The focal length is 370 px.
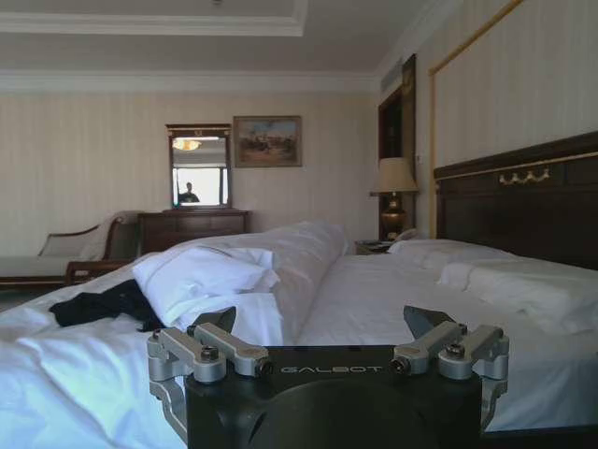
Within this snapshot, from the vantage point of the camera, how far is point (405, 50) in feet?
11.485

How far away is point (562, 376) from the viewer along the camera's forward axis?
88.8cm

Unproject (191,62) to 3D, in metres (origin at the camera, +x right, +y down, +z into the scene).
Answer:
(-1.171, -1.799, 3.957)

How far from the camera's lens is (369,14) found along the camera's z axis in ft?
10.038

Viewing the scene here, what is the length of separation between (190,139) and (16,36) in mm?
1750

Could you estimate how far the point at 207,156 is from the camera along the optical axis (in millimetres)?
4326

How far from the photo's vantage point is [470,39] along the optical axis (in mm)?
2348

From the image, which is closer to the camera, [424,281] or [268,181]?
[424,281]

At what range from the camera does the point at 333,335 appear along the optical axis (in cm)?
100.7

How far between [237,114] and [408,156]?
6.849 ft

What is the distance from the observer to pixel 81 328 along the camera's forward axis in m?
0.965

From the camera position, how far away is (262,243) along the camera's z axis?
1.597 metres

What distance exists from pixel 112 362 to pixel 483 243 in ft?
6.794

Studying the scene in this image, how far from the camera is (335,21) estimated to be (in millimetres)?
3152

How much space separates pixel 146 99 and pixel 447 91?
331.0 cm

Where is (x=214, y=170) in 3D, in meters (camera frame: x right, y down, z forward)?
(-1.004, -0.687, 4.345)

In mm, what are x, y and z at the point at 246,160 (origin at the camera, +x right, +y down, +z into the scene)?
(-637, -817, 4392)

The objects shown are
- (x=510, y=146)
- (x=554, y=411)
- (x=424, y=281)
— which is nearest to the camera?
(x=554, y=411)

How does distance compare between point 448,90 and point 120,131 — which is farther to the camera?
point 120,131

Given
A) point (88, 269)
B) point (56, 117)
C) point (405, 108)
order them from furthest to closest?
point (56, 117) > point (405, 108) > point (88, 269)

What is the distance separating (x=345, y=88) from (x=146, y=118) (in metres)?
2.379

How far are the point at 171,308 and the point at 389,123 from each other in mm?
3937

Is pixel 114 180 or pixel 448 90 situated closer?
pixel 448 90
